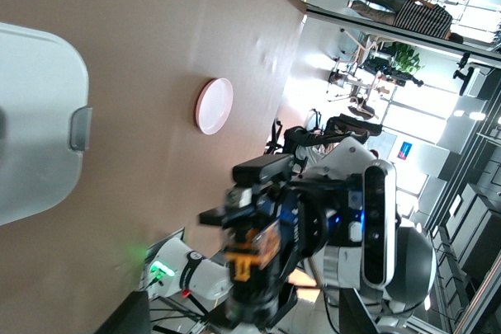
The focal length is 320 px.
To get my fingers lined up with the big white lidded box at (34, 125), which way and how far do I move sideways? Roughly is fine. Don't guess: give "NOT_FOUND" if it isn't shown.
27 centimetres to the left, roughly.

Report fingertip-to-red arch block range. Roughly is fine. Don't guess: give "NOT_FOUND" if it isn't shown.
NOT_FOUND

